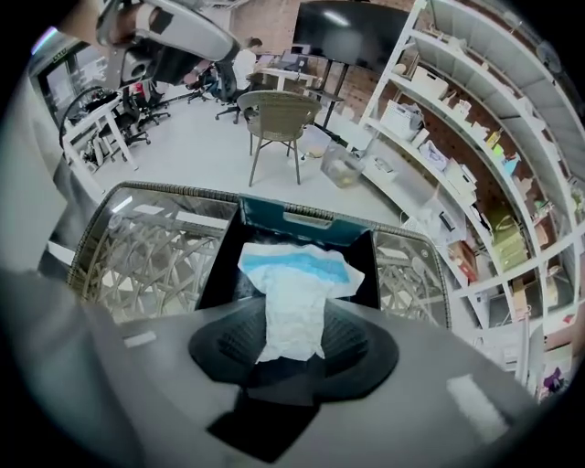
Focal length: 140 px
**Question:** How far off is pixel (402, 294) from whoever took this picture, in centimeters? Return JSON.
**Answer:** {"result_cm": 17.4}

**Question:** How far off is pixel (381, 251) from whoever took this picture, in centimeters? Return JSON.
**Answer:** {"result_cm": 20.7}

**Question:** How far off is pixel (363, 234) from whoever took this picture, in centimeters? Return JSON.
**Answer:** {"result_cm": 21.3}

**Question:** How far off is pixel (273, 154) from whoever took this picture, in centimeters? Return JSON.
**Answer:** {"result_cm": 132.6}

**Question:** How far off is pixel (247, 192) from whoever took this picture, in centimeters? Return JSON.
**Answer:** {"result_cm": 104.3}

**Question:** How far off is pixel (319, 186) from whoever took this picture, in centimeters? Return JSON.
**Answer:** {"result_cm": 121.4}

